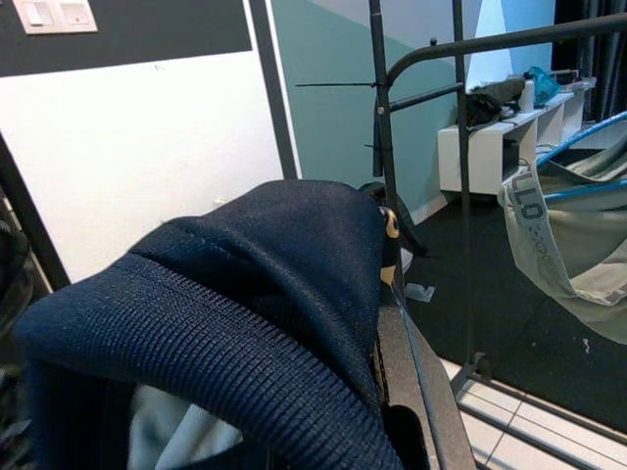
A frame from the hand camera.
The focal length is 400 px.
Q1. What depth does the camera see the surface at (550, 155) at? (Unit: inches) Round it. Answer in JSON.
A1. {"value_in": 17}

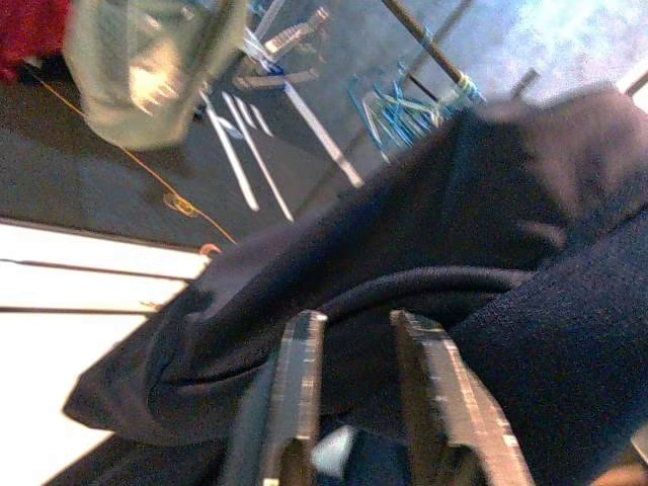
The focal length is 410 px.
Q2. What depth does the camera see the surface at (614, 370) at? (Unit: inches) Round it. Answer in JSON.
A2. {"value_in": 3}

